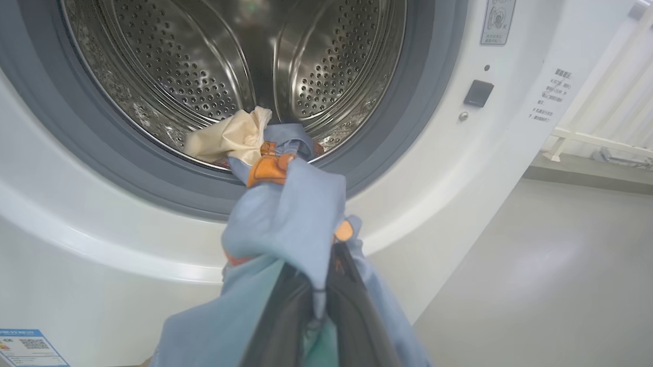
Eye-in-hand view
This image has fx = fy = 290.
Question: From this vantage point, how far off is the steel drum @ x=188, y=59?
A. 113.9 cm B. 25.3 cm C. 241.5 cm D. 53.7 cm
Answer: D.

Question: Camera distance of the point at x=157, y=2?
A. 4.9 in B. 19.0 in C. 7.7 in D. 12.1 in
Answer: B.

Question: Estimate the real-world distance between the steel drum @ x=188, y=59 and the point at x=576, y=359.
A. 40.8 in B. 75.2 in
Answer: A.

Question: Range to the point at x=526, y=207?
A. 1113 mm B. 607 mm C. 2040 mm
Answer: A.

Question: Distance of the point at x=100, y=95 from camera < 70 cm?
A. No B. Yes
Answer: B.

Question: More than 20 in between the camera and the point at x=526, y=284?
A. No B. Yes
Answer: B.

